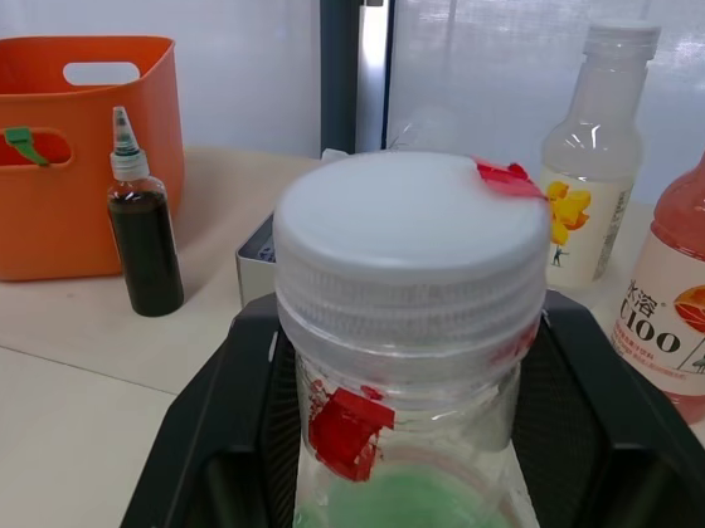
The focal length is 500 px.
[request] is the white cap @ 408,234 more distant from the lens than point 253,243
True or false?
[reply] False.
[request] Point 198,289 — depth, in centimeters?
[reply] 38.2 cm, roughly.
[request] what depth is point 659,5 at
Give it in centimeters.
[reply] Roughly 58.0 cm from the viewpoint.
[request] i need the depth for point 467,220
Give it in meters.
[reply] Somewhere near 0.061 m.
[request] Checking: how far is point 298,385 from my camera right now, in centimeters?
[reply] It's roughly 7.1 cm from the lens.
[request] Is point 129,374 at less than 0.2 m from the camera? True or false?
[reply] False.
